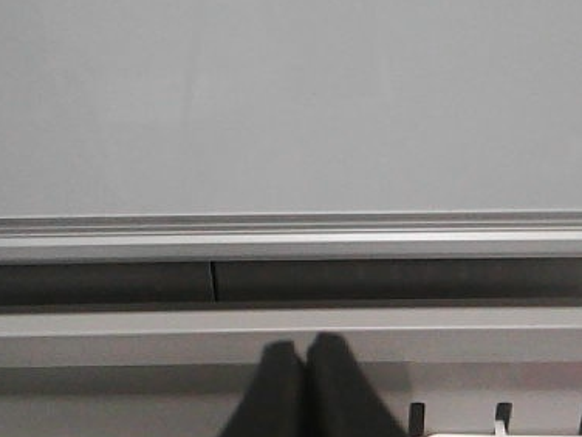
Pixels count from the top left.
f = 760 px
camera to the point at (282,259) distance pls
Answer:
around 11.9 inches
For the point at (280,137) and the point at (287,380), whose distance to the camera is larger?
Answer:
the point at (280,137)
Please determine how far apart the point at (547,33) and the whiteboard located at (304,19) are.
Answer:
around 3.3 inches
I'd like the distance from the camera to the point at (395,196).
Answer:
around 11.5 inches
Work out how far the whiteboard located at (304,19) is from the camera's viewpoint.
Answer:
around 10.2 inches
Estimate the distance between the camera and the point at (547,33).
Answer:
around 10.2 inches
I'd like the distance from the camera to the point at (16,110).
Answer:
around 10.9 inches
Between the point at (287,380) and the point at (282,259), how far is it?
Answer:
around 8.0 inches
